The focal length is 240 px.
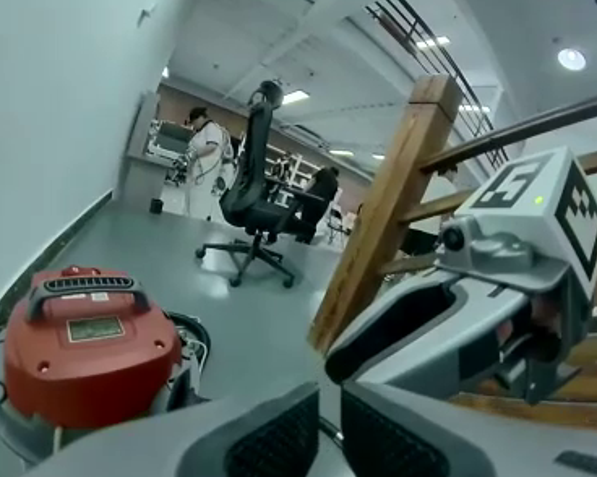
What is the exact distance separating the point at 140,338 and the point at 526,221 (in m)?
0.351

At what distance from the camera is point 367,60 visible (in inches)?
99.12

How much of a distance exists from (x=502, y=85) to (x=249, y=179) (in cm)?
590.8

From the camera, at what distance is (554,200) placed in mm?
84

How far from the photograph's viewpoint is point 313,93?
436.3cm

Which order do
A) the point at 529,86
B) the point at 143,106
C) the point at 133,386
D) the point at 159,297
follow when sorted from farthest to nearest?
the point at 529,86, the point at 143,106, the point at 159,297, the point at 133,386

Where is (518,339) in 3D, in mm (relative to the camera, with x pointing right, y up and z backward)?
(120, -54, -96)

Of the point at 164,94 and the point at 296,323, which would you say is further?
the point at 164,94

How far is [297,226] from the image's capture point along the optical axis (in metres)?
1.508

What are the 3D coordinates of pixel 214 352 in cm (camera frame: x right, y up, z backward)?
(-31.3, -40.8, -82.3)

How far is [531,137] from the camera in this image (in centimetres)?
54.4

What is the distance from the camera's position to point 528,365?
0.095 meters

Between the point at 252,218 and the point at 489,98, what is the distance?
6.094 meters

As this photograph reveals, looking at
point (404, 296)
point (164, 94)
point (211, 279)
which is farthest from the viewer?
point (164, 94)

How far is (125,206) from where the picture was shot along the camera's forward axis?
2016 millimetres

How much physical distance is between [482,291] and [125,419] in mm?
332

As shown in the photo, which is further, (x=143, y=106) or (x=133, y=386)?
(x=143, y=106)

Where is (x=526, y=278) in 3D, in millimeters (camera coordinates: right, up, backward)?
(113, -17, -91)

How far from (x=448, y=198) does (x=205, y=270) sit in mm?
1319

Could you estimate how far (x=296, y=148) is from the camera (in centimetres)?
598.1

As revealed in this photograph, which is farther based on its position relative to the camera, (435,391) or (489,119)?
(489,119)

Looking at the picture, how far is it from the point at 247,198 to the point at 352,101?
3804 mm

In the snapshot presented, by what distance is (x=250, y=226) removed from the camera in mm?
1473
